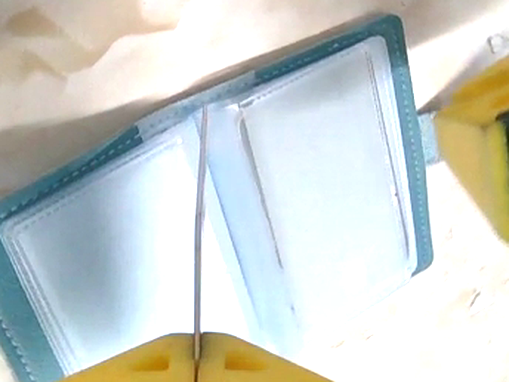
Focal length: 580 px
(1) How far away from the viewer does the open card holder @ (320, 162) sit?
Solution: It's roughly 7.6 in from the lens.
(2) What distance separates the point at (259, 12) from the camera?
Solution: Approximately 6.9 in.
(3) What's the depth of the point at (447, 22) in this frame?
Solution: Around 8.4 in.
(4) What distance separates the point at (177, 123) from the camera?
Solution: Its depth is about 6.5 in.
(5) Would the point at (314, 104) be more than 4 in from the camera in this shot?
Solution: yep
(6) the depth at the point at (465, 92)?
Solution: Maybe 7.0 in.
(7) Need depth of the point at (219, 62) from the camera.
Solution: The camera is 6.8 in from the point at (219, 62).
